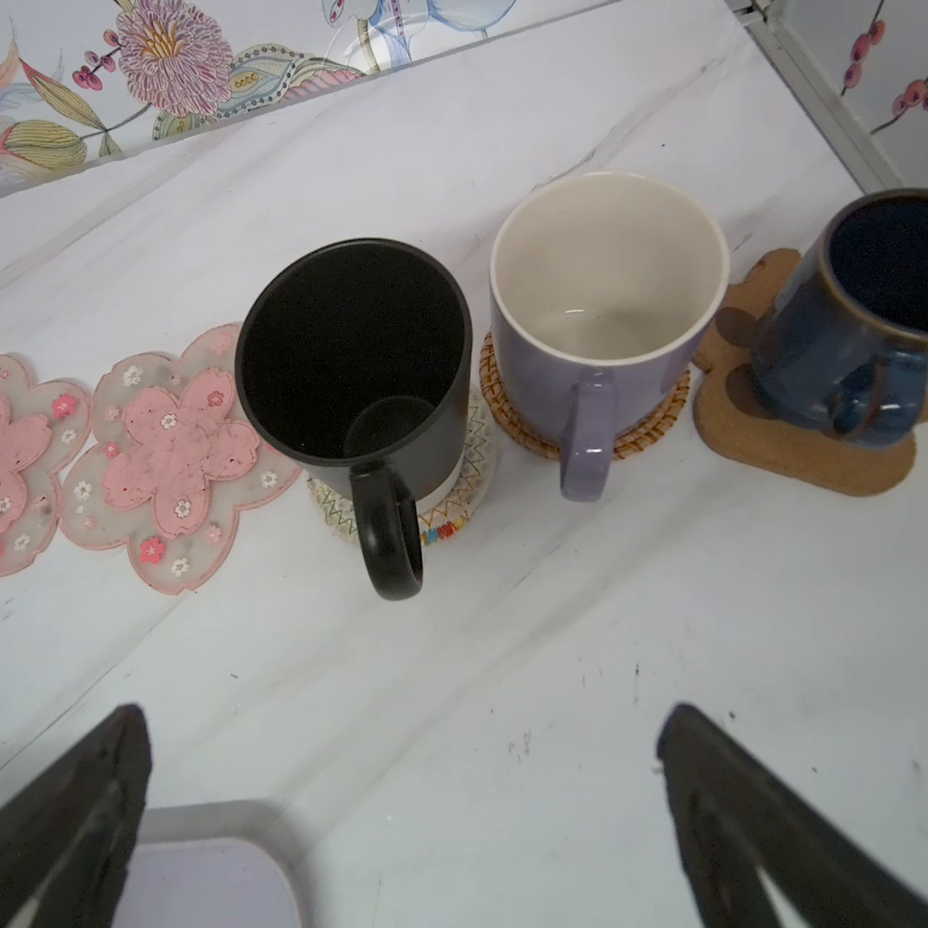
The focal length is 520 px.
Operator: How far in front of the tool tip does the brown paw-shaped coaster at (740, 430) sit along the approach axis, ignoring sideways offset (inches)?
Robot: 6.4 in
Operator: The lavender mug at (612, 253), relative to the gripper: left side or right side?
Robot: right
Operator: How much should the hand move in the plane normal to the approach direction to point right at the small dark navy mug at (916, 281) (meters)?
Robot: right by 0.210 m, then up by 0.046 m
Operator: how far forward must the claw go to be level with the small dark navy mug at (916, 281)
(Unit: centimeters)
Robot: 14.8 cm
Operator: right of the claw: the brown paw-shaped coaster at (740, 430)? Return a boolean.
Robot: true
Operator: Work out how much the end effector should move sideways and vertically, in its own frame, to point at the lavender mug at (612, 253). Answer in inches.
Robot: right by 4.0 in, then up by 2.0 in
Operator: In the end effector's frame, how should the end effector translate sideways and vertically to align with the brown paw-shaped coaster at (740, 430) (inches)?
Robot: right by 6.6 in, then down by 0.9 in
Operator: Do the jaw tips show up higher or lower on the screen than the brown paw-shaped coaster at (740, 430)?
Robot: lower
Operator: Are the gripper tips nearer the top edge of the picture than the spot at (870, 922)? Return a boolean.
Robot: true
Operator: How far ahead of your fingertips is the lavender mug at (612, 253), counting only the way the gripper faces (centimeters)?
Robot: 19.0 cm
